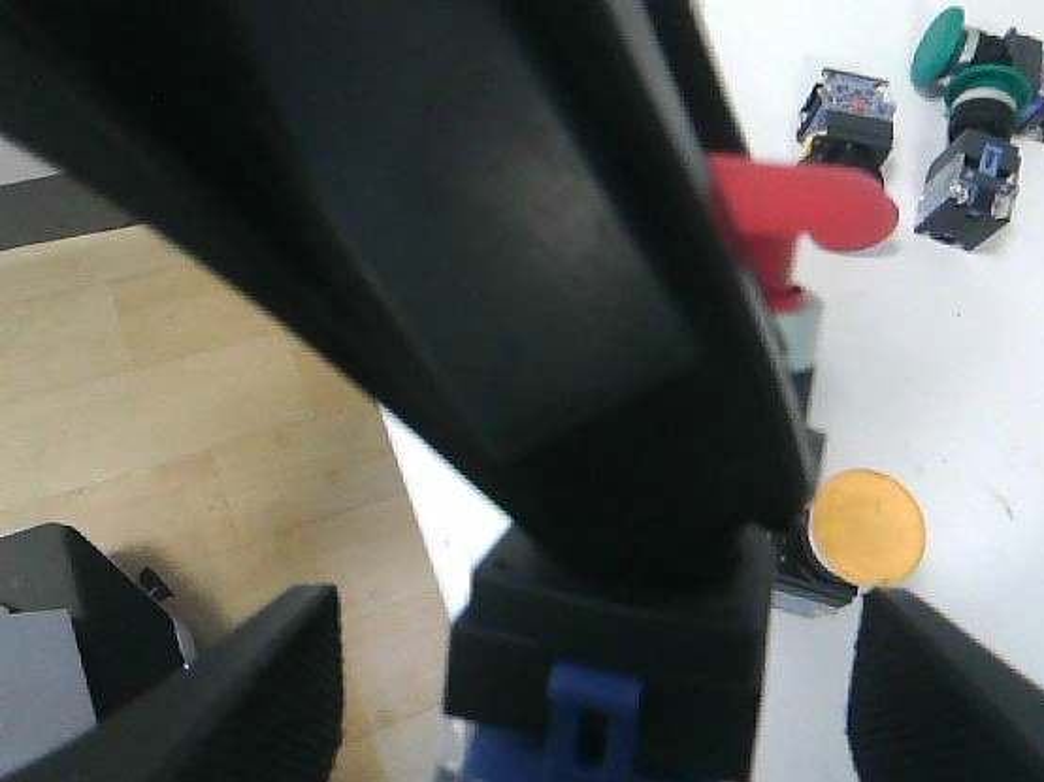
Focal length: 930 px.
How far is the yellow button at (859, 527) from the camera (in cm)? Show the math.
True span: about 3.6 cm
Opposite edges: (811, 527), (924, 527)
Span in pixels = 924 - 811 = 113 px
Depth = focal length * true span / span in pixels = 930 * 3.6 / 113 = 29.6 cm
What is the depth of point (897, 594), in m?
0.11
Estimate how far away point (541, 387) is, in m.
0.07
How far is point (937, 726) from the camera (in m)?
0.09
